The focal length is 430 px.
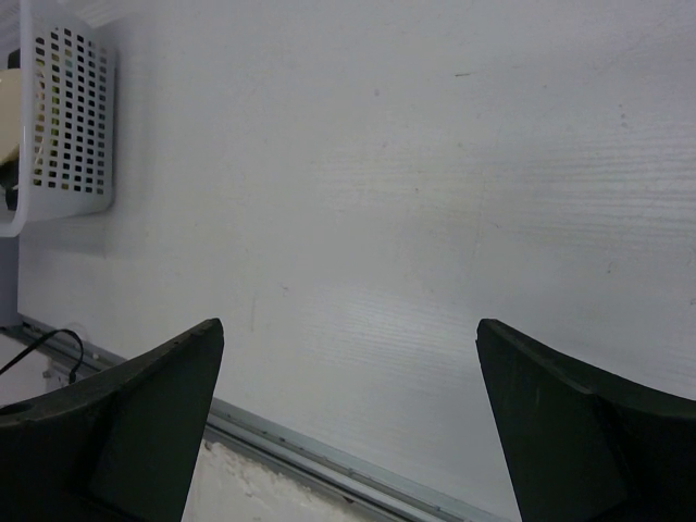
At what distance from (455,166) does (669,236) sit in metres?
0.121

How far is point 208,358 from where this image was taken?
13.4 centimetres

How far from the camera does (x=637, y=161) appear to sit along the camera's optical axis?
0.713ft

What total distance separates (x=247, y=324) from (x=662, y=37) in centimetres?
34.2

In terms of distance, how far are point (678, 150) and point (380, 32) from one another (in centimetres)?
20.1

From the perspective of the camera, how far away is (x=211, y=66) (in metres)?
0.403

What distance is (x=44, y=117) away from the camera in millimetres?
410

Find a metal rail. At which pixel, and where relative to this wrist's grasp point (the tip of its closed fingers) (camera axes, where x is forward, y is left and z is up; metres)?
(325, 451), offset (0.182, 0.019, -0.123)

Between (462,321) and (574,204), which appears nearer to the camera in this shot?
(574,204)

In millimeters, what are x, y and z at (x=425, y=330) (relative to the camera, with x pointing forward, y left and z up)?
(284, -48, -44)

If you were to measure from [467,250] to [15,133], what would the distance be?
1.768 ft

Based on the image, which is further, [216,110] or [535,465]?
[216,110]

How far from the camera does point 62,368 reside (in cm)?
55.6

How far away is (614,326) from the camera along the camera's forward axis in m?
0.223

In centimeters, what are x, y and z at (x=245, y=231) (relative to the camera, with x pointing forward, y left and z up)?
(37.8, 9.5, 2.9)

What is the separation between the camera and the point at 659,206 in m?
0.212

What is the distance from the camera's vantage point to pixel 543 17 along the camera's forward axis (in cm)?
24.1

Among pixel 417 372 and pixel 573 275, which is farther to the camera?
pixel 417 372
